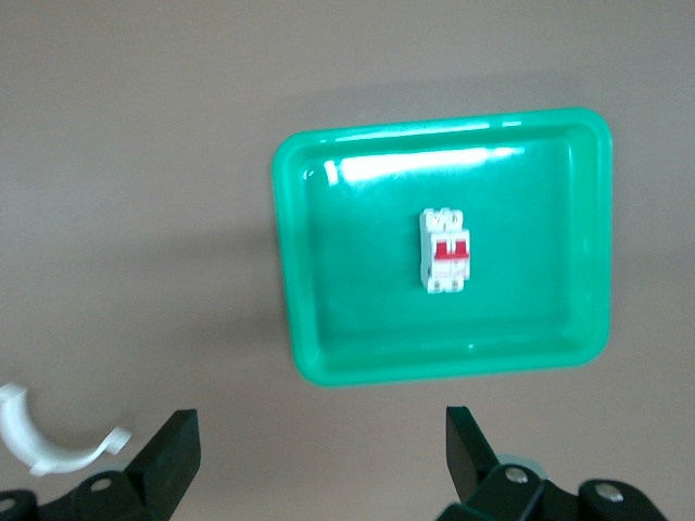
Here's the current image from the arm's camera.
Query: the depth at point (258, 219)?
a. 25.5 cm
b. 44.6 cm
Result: b. 44.6 cm
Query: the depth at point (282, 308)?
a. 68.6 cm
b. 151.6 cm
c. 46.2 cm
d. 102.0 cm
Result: c. 46.2 cm
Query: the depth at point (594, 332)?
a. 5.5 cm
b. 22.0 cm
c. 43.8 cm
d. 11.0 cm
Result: c. 43.8 cm
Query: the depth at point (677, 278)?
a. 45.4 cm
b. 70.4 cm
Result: a. 45.4 cm
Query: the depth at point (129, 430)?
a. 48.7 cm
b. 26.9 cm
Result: a. 48.7 cm
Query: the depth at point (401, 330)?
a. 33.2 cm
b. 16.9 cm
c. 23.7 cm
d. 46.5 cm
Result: d. 46.5 cm
